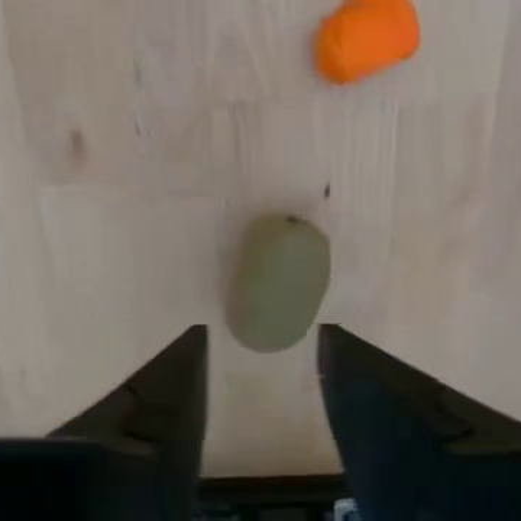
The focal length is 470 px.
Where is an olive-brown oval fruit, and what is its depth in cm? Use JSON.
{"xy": [278, 282], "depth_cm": 21.9}
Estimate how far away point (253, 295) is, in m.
0.22
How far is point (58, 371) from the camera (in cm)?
29.1
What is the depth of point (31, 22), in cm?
21.9
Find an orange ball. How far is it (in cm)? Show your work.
Pixel: (366, 38)
Endpoints: (311, 42), (418, 42)
Size in the image = 418 - 311 = 107 px
Actual size ~ 4.4 cm
Distance = focal length * actual size / size in the image = 470 * 4.4 / 107 = 19.3 cm
